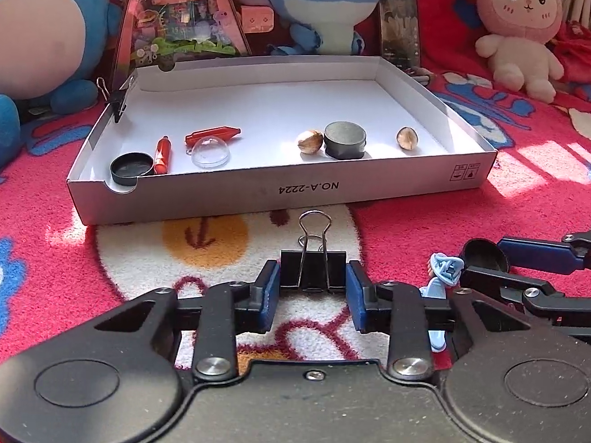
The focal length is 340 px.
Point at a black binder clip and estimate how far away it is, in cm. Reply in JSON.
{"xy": [310, 272], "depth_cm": 15.9}
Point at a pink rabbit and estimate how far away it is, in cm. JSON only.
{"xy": [518, 0], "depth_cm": 42.4}
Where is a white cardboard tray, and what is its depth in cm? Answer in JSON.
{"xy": [275, 99], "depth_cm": 34.5}
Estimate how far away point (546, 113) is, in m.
0.422
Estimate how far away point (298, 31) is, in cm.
39.1
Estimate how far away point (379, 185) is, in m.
0.220
